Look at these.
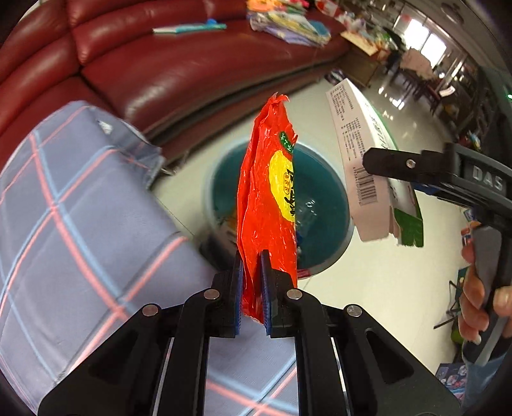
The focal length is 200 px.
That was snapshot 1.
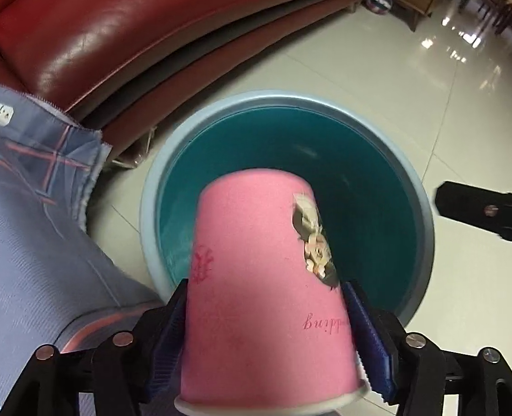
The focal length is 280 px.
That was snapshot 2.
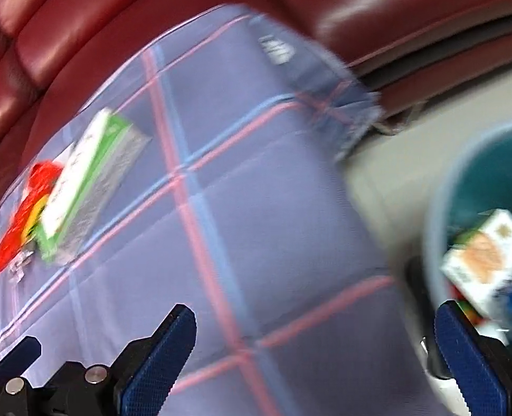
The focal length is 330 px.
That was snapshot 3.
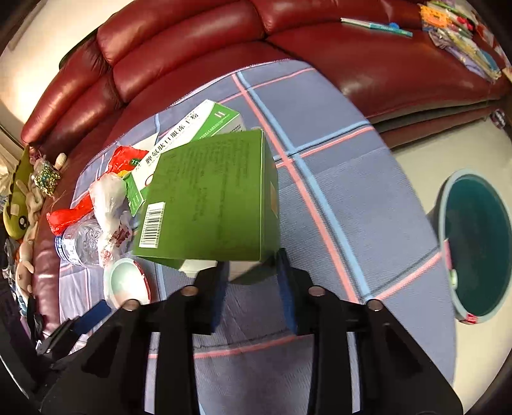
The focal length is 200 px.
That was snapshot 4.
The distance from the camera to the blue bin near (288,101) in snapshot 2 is 9.5 inches.
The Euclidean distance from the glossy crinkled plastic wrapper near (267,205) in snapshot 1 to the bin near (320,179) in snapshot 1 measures 9.6 inches.
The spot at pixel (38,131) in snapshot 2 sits 11.3 inches from the camera.
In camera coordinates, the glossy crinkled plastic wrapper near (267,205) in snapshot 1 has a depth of 5.2 inches.
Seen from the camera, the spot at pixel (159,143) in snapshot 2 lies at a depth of 27.8 inches.
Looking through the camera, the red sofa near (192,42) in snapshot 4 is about 22.1 inches away.
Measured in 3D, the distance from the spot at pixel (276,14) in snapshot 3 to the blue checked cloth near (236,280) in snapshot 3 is 15.6 inches.
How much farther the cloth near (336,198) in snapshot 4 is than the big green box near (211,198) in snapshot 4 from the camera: 1.7 inches.
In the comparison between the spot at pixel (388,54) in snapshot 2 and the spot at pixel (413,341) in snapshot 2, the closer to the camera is the spot at pixel (413,341) in snapshot 2.
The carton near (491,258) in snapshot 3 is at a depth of 10.5 inches.
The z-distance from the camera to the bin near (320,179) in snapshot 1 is 13.5 inches.
